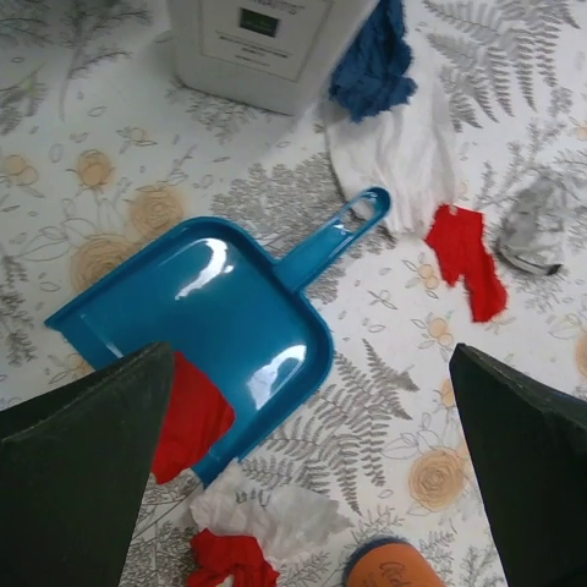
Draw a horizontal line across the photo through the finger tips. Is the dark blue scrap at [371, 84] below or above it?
Above.
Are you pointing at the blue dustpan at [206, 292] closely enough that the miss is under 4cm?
No.
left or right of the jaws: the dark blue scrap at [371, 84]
Right.
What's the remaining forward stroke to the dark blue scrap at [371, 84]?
17.5cm.
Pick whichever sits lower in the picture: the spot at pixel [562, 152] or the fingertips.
The fingertips.
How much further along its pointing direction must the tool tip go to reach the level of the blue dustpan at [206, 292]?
9.2cm.
